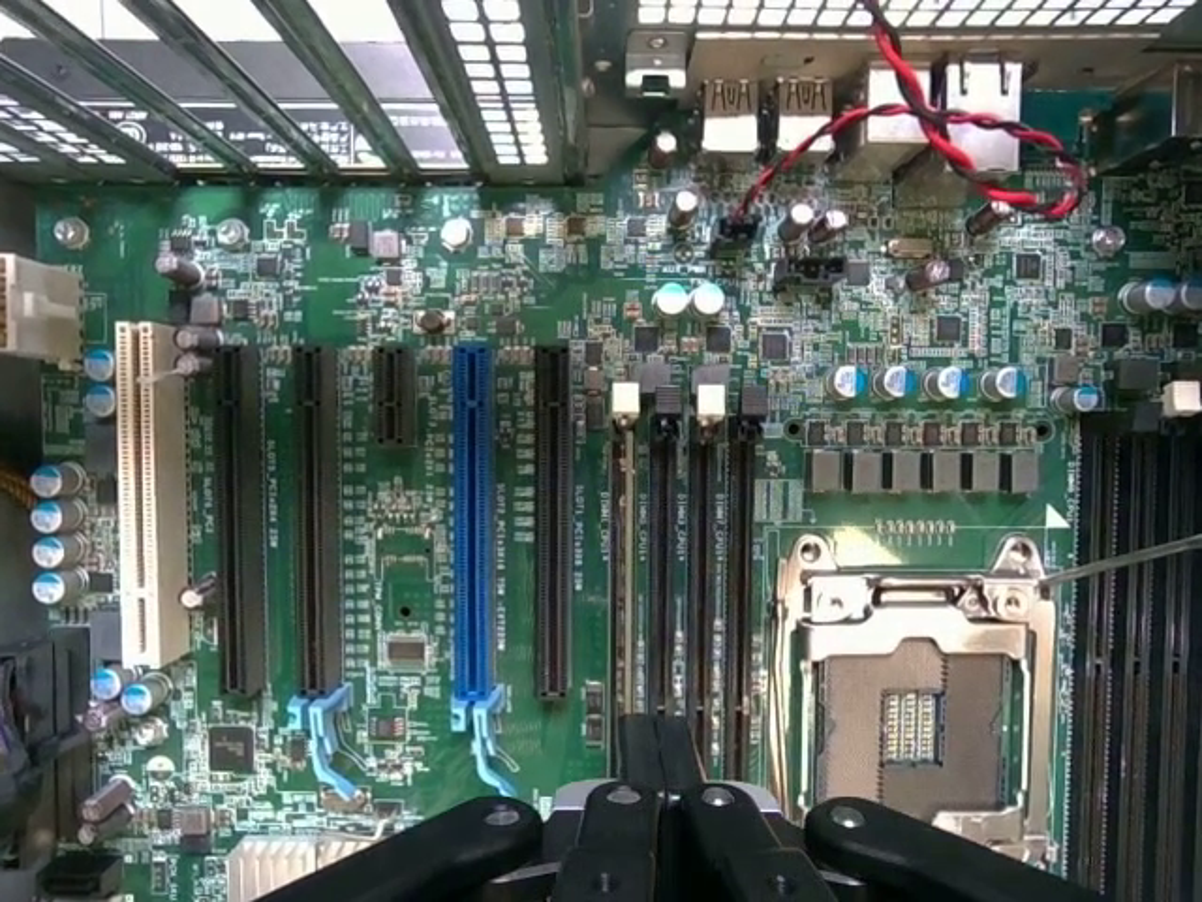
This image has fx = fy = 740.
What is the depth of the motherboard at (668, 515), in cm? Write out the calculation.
True size: about 27.1 cm
Edge pixels: (45, 538), (1076, 500)
Apparent size = sqrt((1076 - 45)^2 + (538 - 500)^2) = 1032 px
Distance = focal length * true size / apparent size = 740 * 27.1 / 1032 = 19.4 cm
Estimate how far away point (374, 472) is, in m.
0.196
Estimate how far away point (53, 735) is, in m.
0.182
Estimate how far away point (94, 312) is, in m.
0.193
